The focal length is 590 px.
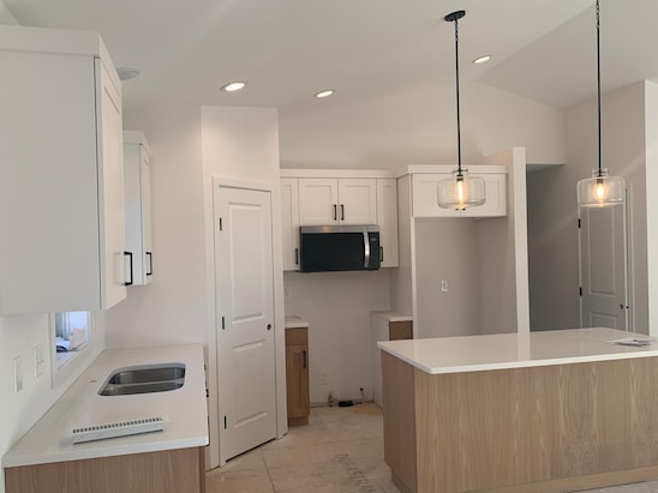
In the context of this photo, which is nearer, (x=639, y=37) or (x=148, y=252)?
(x=148, y=252)

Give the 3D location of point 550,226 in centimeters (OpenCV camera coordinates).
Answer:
(243, -22, 638)

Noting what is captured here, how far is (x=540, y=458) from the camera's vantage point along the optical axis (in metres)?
3.40

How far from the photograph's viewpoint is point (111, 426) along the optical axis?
2103 mm

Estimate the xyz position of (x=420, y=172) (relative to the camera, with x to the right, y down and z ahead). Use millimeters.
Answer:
(825, -666, 5269)

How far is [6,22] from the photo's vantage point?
83.3 inches

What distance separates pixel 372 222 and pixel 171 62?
111 inches

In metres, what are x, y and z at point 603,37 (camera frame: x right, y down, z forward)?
(2.14, -1.63, 4.57)

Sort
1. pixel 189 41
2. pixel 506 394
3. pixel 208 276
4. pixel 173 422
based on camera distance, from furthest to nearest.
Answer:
pixel 208 276
pixel 506 394
pixel 189 41
pixel 173 422

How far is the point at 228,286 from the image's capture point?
14.1 feet

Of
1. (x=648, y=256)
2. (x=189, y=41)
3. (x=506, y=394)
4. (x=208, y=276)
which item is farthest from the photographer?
(x=648, y=256)

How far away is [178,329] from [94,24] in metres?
2.24

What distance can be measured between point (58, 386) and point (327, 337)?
3.25 m

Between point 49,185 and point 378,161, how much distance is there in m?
4.11

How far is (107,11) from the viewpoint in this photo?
7.44 ft

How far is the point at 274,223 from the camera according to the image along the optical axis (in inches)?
186

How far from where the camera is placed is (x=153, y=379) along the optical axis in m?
3.48

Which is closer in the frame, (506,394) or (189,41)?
(189,41)

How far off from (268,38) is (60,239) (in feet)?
5.16

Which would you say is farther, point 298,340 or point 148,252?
point 298,340

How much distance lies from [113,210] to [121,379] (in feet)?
4.98

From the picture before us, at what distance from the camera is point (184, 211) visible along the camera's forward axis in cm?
409

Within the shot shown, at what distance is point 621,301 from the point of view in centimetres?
530
